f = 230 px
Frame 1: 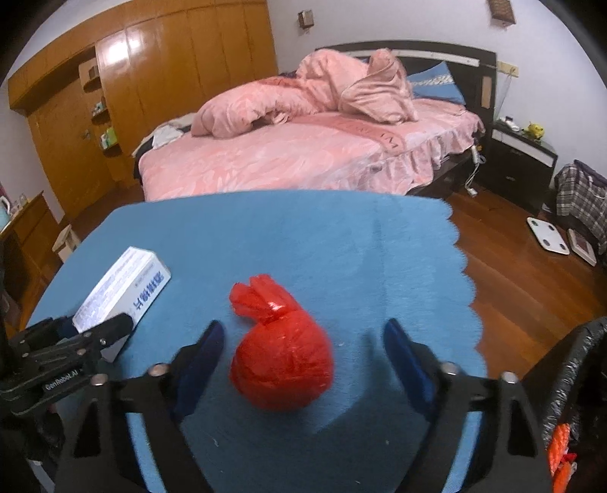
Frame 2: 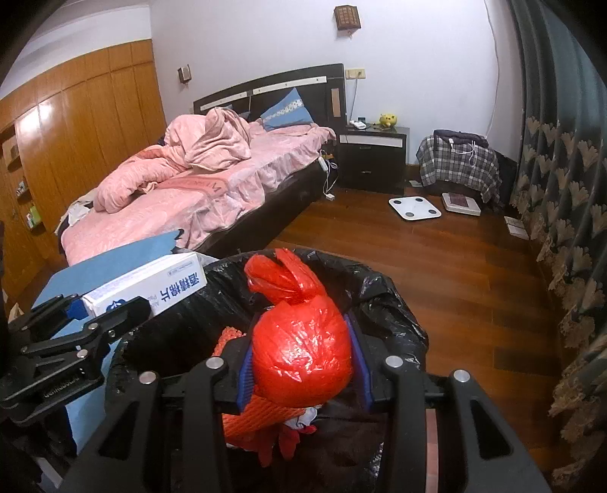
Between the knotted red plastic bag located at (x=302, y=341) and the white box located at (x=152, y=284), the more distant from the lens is the white box.
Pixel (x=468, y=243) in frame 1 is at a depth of 86.3cm.
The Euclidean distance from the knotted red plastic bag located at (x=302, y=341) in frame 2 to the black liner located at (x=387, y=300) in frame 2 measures 14.8cm.
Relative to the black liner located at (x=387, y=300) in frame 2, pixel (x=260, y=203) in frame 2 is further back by 87.2cm.
